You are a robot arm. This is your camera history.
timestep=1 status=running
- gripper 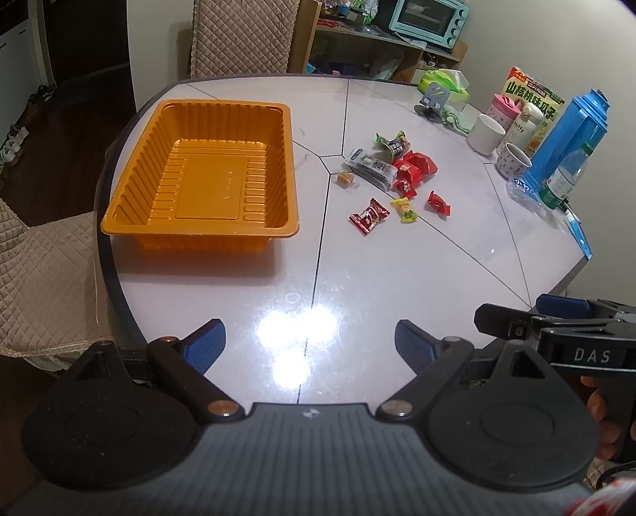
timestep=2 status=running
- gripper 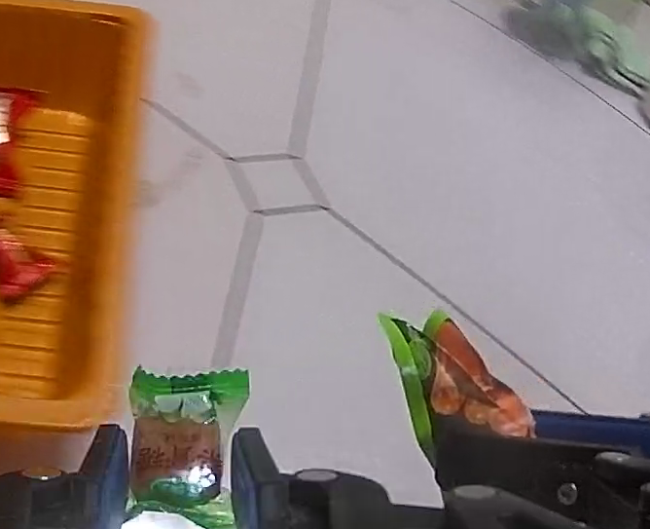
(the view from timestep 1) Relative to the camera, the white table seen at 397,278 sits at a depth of 15 inches.
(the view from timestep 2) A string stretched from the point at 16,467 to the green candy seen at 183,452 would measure 7 inches.
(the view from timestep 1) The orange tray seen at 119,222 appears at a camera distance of 11 inches.
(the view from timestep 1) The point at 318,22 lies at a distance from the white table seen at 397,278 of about 44 inches.
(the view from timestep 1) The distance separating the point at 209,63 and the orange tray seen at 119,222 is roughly 42 inches.
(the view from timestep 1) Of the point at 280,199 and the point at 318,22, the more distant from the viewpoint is the point at 318,22.
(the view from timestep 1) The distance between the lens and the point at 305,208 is 16 inches.
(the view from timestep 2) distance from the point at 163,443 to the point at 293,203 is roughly 12 inches
